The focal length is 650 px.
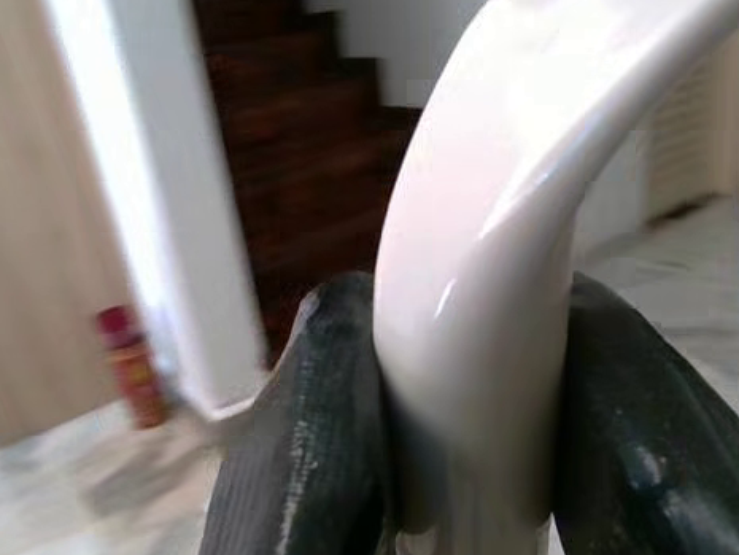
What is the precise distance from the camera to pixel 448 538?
7.0 centimetres

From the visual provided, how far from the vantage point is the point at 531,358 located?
0.063 metres

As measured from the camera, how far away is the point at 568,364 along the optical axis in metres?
0.066

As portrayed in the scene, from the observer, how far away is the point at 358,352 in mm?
65

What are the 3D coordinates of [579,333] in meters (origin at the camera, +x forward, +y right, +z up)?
(0.068, 0.023, -0.006)

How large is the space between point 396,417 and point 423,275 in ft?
0.052

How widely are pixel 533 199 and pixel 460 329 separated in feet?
0.045

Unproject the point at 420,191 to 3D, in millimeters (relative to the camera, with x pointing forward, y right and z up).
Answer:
(61, 5, 8)

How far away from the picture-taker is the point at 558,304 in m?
0.060

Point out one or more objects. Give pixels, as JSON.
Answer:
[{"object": "dark wooden staircase", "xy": [293, 104]}]

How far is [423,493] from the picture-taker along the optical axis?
6.8 cm

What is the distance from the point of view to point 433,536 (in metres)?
0.070

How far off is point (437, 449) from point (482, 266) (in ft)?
0.070

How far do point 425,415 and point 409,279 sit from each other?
0.015 metres

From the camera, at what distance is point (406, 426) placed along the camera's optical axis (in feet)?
0.213
